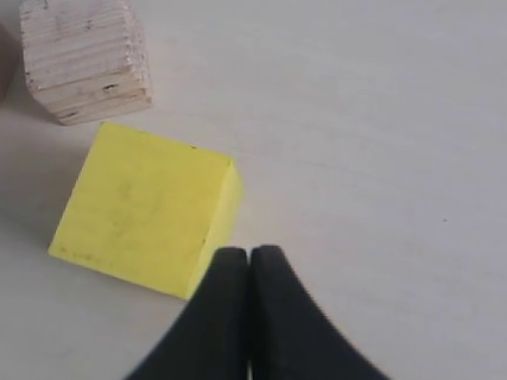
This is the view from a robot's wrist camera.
- If the image is covered over from the bottom upward, is the smallest pale cube at column 83, row 43 hidden before the yellow cube at column 152, row 207?
- no
- If this photo were rotated 180 degrees, would the smallest pale cube at column 83, row 43 end up left of centre?
- no
- If this photo were placed immediately to the left of another photo, would the smallest pale cube at column 83, row 43 be closer to the join than to this photo's outer edge?
- no
